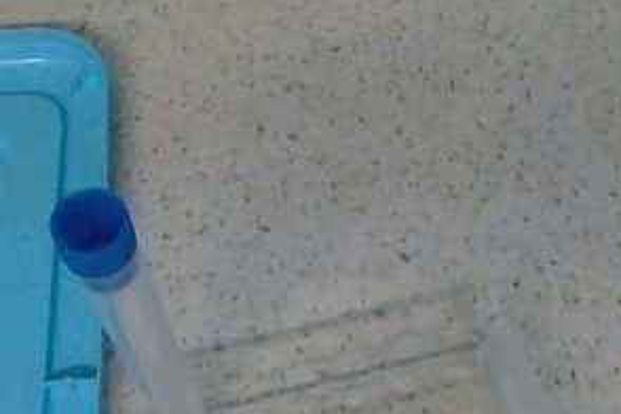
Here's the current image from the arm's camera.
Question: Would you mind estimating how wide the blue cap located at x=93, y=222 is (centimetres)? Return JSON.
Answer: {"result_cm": 1.5}

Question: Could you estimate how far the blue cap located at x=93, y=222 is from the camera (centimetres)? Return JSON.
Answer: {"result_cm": 15.9}

